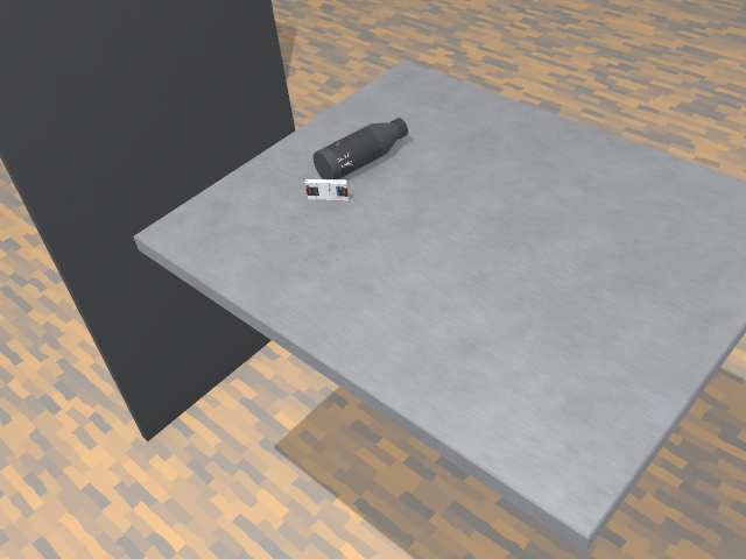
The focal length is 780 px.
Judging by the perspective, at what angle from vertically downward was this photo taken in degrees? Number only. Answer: 46
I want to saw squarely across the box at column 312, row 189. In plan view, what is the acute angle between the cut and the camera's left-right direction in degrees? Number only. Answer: 75
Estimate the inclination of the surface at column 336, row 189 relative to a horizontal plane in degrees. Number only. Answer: 89
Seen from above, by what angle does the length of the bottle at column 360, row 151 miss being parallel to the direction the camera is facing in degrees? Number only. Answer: 57
